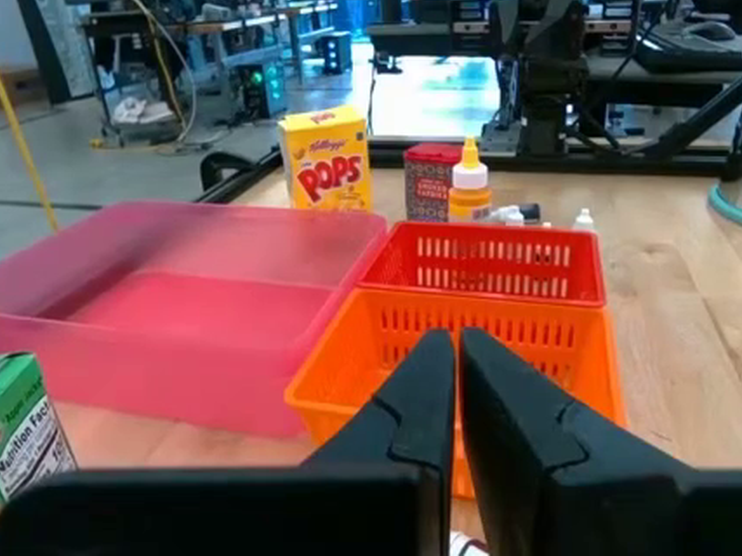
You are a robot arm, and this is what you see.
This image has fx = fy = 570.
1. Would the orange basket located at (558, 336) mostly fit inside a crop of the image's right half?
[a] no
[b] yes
[b]
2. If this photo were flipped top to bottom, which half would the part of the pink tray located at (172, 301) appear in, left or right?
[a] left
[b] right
[a]
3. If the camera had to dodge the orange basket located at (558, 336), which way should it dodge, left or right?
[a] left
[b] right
[a]
